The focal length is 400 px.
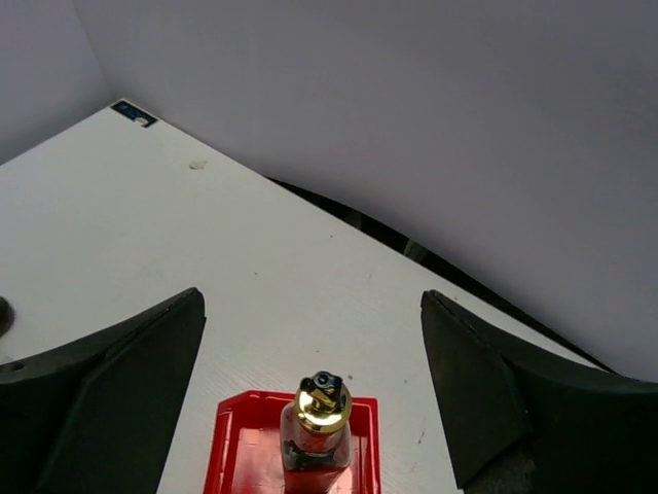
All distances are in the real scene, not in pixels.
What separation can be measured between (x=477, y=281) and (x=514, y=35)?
1.219 feet

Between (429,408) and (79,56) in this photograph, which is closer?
(429,408)

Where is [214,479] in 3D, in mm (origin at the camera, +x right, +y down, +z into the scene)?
(-120, 235, 416)

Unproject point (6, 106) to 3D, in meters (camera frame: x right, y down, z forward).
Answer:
(-0.568, -0.258, 0.701)

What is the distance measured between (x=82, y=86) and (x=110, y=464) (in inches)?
36.17

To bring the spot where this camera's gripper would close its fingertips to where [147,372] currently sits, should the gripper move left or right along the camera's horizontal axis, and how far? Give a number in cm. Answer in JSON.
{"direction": "left", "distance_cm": 4.1}

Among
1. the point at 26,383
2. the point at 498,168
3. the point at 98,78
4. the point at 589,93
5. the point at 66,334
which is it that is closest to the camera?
the point at 26,383

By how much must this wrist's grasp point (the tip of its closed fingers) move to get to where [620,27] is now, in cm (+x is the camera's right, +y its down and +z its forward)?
(24.9, -20.5, 18.3)

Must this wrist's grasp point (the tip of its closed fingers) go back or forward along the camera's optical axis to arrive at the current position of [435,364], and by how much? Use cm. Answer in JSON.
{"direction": "back", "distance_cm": 1.8}

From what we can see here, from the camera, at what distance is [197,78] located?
26.99 inches

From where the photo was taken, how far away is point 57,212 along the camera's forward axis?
0.653 m

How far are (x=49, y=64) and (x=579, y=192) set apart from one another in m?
0.881

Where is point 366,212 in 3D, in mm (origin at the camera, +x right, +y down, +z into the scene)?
(64, -70, 696)

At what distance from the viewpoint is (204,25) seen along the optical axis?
1.964 ft

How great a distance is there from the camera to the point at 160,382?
4.39 inches

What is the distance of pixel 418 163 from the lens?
0.559 m

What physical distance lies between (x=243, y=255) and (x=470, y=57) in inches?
16.12

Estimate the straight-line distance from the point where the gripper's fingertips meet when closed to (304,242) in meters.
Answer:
0.505

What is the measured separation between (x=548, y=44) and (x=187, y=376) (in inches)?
16.45

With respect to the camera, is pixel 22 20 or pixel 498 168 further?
pixel 22 20

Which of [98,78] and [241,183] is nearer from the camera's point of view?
[241,183]

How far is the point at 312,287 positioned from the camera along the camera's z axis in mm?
605

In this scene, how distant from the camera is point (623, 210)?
42.6 centimetres

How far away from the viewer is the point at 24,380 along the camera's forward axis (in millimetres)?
65

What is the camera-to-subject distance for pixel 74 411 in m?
0.074

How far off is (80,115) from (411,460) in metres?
0.878

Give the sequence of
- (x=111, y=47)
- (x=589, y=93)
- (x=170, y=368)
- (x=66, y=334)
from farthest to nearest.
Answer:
(x=111, y=47), (x=66, y=334), (x=589, y=93), (x=170, y=368)
